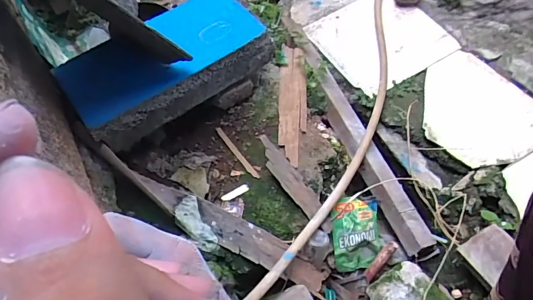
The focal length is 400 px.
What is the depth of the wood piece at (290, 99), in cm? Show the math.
Edges: (293, 48), (292, 165)
Real size ≈ 26.1 cm
Size in the image = √((293 − 292)² + (165 − 48)²) = 117 px
Depth = focal length × real size / size in the image = 400 × 26.1 / 117 = 89.2 cm
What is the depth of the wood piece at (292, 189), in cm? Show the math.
Edges: (259, 138), (331, 228)
Real size ≈ 22.8 cm
Size in the image = √((331 − 259)² + (228 − 138)²) = 115 px
Depth = focal length × real size / size in the image = 400 × 22.8 / 115 = 79.3 cm
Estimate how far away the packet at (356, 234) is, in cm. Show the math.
Edges: (347, 197), (354, 271)
Real size ≈ 15.2 cm
Size in the image = √((354 − 347)² + (271 − 197)²) = 74 px
Depth = focal length × real size / size in the image = 400 × 15.2 / 74 = 82.2 cm
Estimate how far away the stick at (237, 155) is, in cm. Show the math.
Edges: (216, 128), (257, 178)
Real size ≈ 13.7 cm
Size in the image = √((257 − 216)² + (178 − 128)²) = 65 px
Depth = focal length × real size / size in the image = 400 × 13.7 / 65 = 84.3 cm
